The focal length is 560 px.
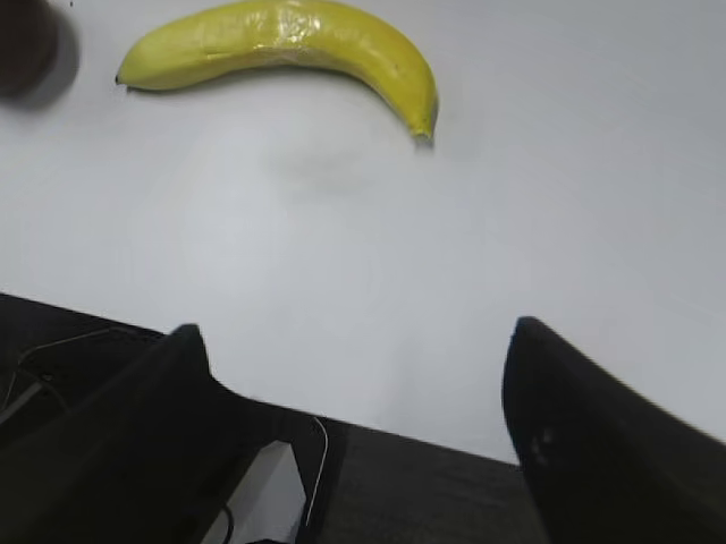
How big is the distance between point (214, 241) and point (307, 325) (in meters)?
0.070

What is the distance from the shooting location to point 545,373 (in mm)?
99

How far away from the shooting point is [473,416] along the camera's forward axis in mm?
299

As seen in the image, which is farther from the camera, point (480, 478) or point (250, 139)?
point (480, 478)

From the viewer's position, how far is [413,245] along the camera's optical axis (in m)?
0.309

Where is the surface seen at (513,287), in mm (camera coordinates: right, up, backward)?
(81, -20, -306)

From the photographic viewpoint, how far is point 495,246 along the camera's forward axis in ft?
1.013

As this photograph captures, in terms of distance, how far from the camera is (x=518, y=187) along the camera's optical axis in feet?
1.023

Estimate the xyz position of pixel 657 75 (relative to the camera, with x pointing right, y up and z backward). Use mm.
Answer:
(165, 100, -317)

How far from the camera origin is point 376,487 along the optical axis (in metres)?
0.980

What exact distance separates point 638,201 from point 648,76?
7.2 centimetres

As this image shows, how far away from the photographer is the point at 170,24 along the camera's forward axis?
295 millimetres

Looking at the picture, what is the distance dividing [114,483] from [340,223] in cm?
23.8

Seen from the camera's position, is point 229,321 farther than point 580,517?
Yes

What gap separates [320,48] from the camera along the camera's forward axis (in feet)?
0.956

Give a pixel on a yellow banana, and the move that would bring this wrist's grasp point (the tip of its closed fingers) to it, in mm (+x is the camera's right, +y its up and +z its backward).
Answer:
[285,47], offset (-41, 132, -171)

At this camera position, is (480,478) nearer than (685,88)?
No

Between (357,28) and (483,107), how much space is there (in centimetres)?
8.3
